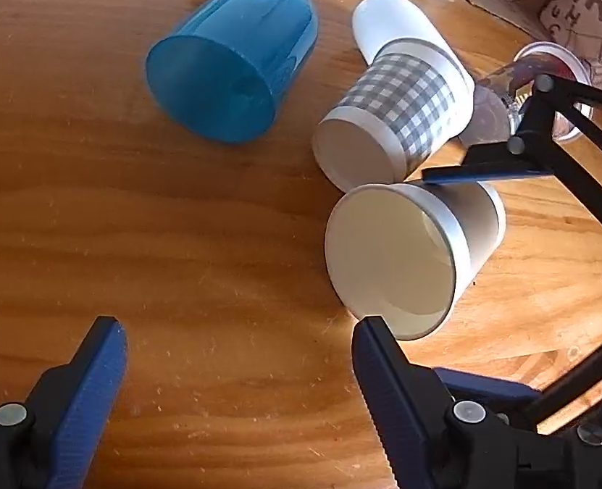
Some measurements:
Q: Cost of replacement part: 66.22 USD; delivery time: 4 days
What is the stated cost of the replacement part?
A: 66.22 USD
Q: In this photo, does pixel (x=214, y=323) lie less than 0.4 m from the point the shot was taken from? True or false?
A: True
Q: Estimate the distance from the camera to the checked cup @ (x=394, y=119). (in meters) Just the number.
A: 0.212
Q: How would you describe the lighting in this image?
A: Bright, uneven natural light
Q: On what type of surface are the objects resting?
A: A wooden surface
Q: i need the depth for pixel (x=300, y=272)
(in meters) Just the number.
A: 0.220
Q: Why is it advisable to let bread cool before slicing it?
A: Cooling allows the crumb to set, so the bread slices cleanly without becoming gummy.
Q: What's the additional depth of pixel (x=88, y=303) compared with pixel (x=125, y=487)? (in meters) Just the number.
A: 0.025
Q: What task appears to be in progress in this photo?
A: A robotic gripper appears to be preparing to handle or sort the cups.
